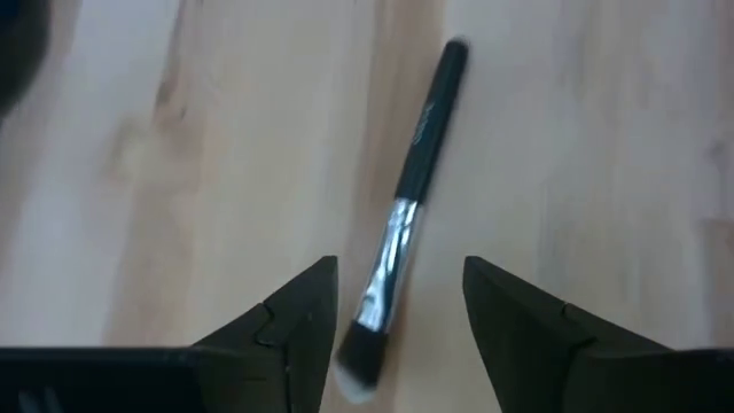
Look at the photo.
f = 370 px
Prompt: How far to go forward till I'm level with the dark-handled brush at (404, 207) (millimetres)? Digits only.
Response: 37

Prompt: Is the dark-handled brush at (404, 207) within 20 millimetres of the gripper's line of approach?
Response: Yep

